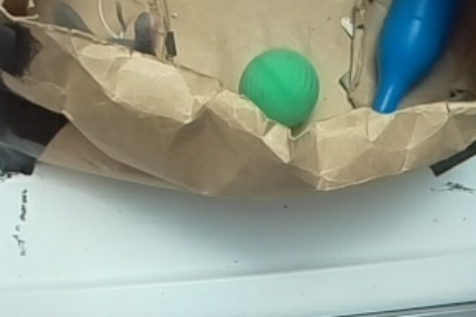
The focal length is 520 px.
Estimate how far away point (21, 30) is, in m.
0.180
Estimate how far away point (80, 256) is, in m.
0.278
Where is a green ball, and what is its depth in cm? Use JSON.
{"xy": [281, 85], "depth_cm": 26.8}
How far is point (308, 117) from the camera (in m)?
0.284
